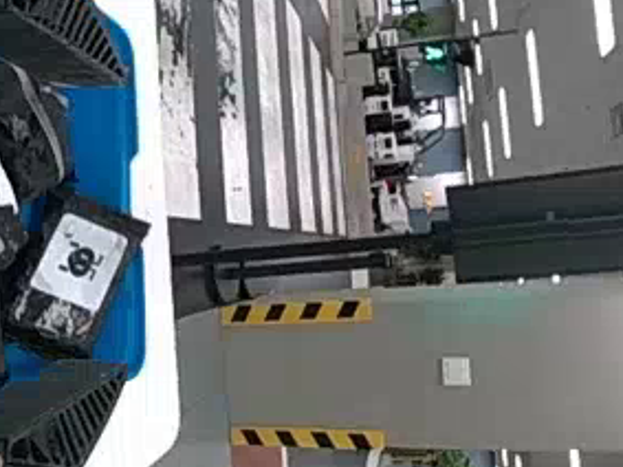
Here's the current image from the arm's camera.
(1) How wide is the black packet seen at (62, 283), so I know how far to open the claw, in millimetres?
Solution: ~73 mm
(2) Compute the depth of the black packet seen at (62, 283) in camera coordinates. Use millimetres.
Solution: ~382 mm
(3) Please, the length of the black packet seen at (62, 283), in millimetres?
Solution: ~125 mm
